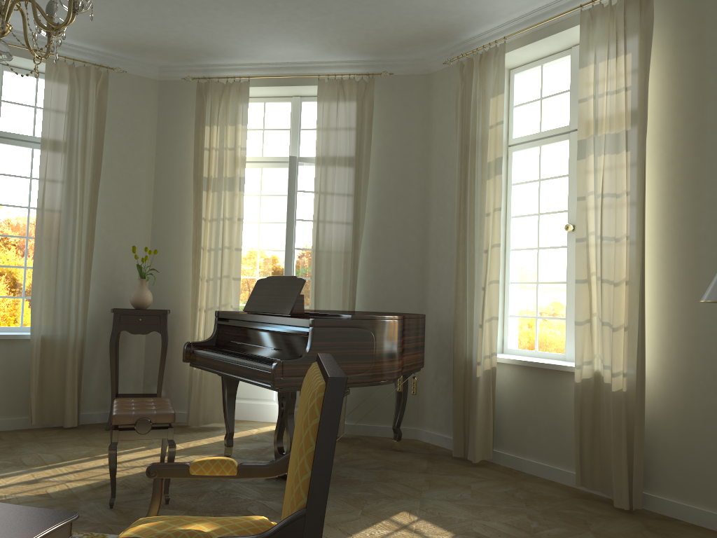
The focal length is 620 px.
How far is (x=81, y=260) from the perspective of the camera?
582cm

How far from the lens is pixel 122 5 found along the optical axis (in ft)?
16.5

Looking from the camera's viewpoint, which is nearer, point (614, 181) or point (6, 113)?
point (614, 181)

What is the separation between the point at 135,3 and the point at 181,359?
10.8 feet

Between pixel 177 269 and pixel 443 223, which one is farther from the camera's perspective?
pixel 177 269

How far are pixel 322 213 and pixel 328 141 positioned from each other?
2.29 feet

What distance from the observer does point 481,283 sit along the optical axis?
197 inches

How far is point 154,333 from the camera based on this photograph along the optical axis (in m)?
6.32

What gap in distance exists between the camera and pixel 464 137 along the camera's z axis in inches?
209

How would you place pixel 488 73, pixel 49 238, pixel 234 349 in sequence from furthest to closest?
pixel 49 238
pixel 488 73
pixel 234 349

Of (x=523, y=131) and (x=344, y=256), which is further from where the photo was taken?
(x=344, y=256)

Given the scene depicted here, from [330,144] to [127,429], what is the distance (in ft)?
10.7

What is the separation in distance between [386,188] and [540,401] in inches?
97.1

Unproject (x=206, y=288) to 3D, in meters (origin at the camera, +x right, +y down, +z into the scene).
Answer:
(-1.48, 0.19, 6.02)

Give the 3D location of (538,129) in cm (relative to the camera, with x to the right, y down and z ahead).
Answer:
(153, -119, 530)

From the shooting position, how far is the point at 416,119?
6006 mm

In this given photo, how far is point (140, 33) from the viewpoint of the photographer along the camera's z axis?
5.58 m

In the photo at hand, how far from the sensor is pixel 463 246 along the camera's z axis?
525cm

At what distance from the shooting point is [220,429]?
5930 mm

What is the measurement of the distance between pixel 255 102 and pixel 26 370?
3.45 m

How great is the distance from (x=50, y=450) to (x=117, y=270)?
1.90 m

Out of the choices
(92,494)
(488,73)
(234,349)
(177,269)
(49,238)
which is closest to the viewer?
(92,494)

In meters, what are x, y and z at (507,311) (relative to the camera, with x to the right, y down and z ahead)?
(1.30, 0.37, 5.44)
